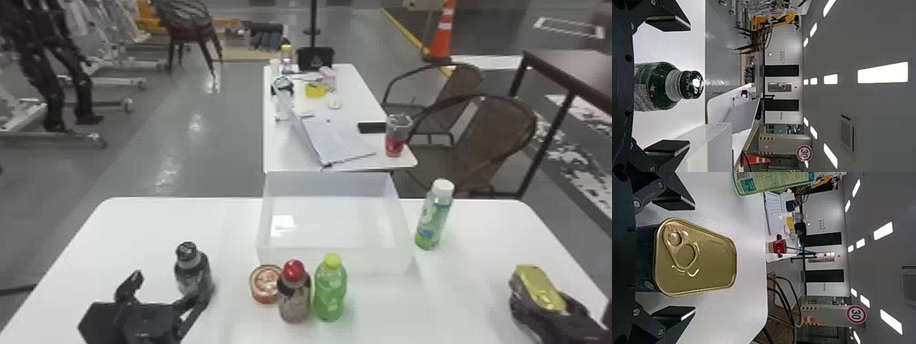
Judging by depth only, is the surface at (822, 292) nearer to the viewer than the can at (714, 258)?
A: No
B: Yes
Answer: A: No
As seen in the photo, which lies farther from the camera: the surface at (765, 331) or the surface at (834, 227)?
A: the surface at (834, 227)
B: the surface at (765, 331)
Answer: A: the surface at (834, 227)
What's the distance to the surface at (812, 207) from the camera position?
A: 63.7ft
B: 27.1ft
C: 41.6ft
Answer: B: 27.1ft
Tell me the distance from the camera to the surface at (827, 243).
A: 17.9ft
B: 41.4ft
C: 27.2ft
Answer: C: 27.2ft
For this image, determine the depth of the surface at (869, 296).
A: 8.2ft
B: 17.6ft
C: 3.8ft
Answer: B: 17.6ft
